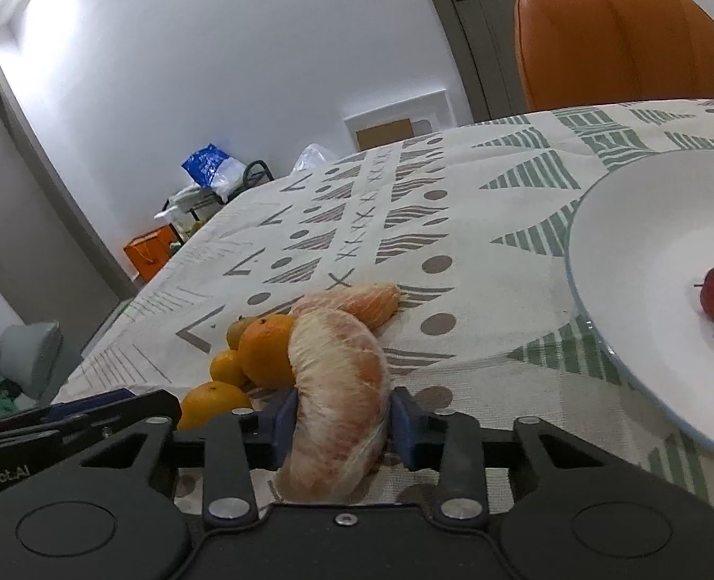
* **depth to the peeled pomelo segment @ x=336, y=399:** 12.5 centimeters
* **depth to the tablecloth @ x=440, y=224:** 25.8 centimeters
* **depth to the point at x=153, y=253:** 222.1 centimeters
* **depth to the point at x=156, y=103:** 170.4 centimeters
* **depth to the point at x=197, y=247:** 43.7 centimeters
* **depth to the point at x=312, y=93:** 155.2 centimeters
